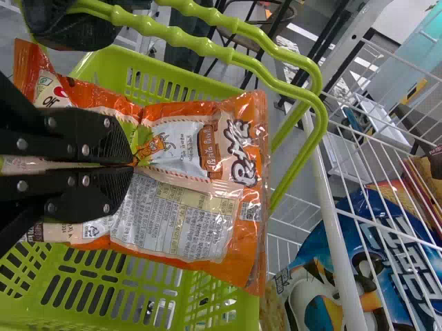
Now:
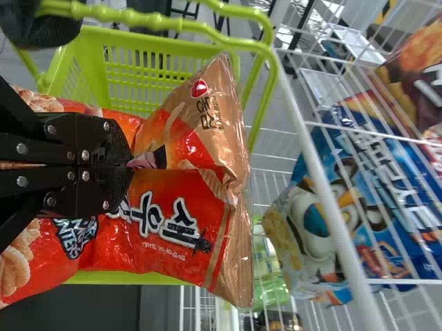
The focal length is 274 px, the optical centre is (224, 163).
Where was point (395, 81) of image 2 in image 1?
[438, 177]
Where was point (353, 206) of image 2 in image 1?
[372, 316]
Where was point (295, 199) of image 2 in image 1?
[299, 283]
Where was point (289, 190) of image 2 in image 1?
[294, 270]
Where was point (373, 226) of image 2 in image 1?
out of view
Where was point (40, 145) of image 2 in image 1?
on the gripper
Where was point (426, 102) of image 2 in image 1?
out of view
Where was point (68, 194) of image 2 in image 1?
on the gripper
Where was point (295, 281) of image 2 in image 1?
out of view
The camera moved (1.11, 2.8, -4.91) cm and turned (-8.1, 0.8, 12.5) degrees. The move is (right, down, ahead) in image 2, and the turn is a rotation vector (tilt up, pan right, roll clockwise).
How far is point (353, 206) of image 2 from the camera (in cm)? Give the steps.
Match in image 1: (372, 316)
Lens distortion: small
Without the rotation = (372, 316) rotated by (8.1, -0.8, -12.5) degrees = (383, 236)
Parallax in x = 383 − 353 = 30 px
Pixels from centre = 383 − 224 = 159 px
Depth = (focal length × move right − pixels from centre × move ahead) / parallax = (274 × 1.11 − 159 × (-4.91)) / 30 = (304.14 − (-780.69)) / 30 = 1084.83 / 30 = 36.2 cm
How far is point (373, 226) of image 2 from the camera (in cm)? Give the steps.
Match in image 1: out of view, so can't triangulate
Estimated depth ≈ 33.6 cm
